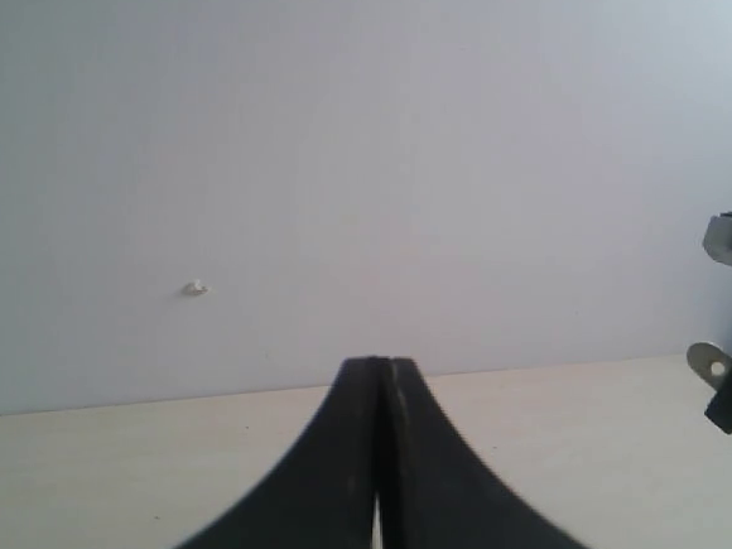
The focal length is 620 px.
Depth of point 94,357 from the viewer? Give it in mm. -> around 632 mm
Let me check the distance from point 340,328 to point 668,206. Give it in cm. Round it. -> around 46 cm
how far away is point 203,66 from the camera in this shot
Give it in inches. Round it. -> around 22 in
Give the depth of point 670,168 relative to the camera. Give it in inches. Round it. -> around 31 in
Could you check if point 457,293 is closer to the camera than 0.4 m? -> no
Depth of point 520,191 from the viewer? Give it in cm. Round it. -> around 72 cm
